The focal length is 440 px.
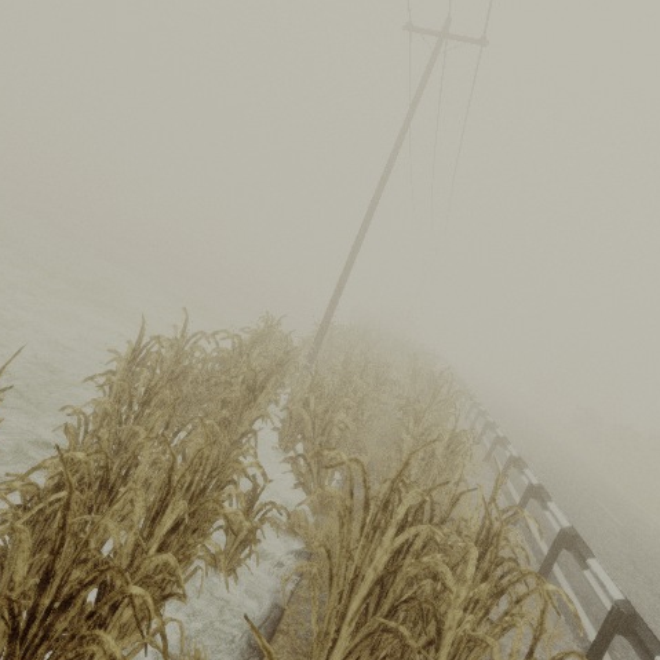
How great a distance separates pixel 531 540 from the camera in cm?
833

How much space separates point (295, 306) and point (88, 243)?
18055 mm

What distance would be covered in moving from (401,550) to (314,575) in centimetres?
70

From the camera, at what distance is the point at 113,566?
81.0 inches

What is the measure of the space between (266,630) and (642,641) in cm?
399

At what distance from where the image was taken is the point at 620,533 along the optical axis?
36.7ft

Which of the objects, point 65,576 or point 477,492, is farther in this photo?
point 477,492

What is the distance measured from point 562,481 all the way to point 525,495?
6.86 meters

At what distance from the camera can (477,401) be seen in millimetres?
19247

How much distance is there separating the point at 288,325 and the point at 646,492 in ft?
65.4

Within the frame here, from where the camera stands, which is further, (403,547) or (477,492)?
(477,492)

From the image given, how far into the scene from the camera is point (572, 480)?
1536 centimetres

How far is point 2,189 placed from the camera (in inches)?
987

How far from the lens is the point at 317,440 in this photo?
6.39 meters

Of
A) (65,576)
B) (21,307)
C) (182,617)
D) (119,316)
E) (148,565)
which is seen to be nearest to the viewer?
(65,576)

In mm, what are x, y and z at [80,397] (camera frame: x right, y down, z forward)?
(-3807, 1017, 7136)

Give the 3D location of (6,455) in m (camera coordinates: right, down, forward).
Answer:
(-3.55, 1.37, 5.21)

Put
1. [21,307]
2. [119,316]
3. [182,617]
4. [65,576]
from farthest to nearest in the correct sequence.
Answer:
[119,316]
[21,307]
[182,617]
[65,576]

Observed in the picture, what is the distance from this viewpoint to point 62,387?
7180 mm

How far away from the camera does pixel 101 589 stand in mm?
2629

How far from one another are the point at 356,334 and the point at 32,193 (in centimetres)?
2553

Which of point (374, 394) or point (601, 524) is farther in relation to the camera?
point (601, 524)

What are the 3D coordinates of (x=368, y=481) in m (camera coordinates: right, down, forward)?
(0.31, 1.15, 3.41)
